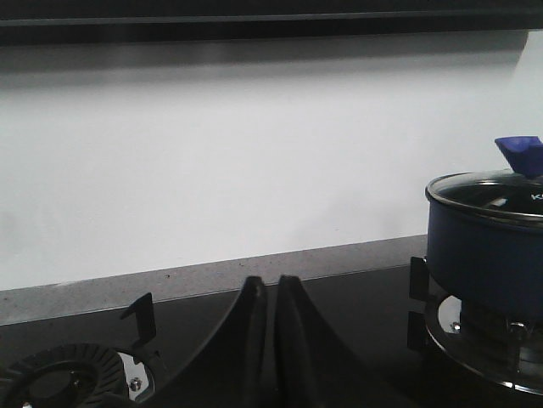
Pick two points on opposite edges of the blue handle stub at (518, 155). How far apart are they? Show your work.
Real span ≈ 3.2 cm
Edges: (518, 136), (518, 172)
Span in pixels = 172 - 136 = 36 px
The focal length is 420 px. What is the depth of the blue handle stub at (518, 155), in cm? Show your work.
Distance = focal length * real span / span in pixels = 420 * 3.2 / 36 = 37.3 cm
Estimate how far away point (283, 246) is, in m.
0.627
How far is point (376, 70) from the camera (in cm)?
58.9
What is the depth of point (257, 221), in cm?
60.5
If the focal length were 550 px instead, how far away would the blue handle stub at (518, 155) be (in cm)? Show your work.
Distance = focal length * real span / span in pixels = 550 * 3.2 / 36 = 48.9 cm
